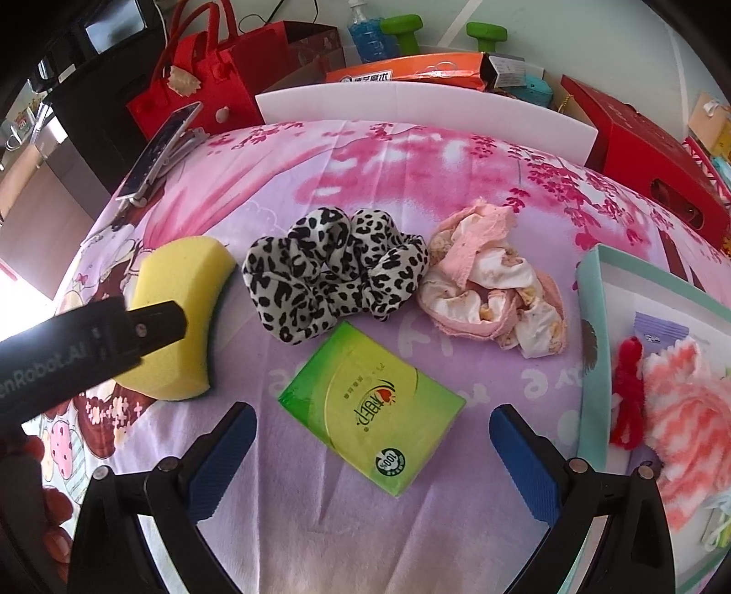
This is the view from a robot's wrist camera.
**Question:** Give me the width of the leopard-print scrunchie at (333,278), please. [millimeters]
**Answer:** ~56 millimeters.

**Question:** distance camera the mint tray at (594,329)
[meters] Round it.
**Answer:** ~0.11 meters.

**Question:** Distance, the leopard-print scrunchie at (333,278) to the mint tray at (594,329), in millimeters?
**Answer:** ~140 millimeters.

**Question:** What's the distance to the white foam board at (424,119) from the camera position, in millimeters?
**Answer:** ~241 millimeters.

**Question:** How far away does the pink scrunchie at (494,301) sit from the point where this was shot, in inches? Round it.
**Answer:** ~5 inches.

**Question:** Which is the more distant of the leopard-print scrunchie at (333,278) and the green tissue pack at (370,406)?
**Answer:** The leopard-print scrunchie.

